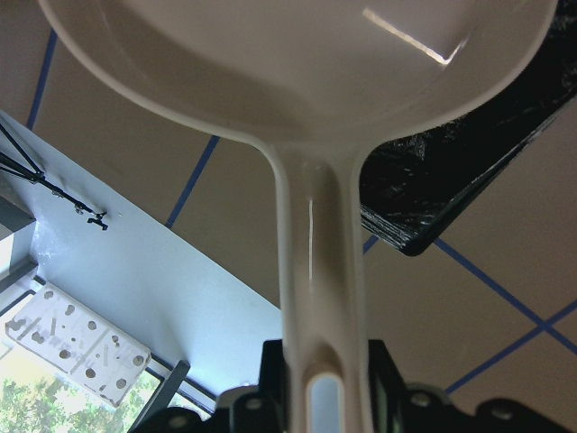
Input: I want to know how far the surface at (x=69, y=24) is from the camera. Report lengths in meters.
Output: About 0.157 m.
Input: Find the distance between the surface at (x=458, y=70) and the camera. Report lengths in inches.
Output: About 7.8 in.
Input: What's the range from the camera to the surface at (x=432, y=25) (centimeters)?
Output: About 20.8 cm.
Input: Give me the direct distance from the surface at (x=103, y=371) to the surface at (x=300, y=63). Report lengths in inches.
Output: About 72.9 in.
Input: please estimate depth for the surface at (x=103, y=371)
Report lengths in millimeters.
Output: About 1731 mm.
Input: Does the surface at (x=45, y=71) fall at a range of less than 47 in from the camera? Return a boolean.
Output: True
